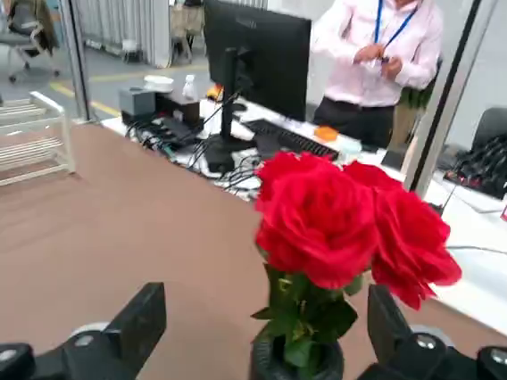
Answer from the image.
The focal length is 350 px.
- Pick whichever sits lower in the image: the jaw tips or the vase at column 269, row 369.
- The vase at column 269, row 369.
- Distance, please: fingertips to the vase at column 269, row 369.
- 244 millimeters.
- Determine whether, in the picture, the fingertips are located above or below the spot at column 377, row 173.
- Below.
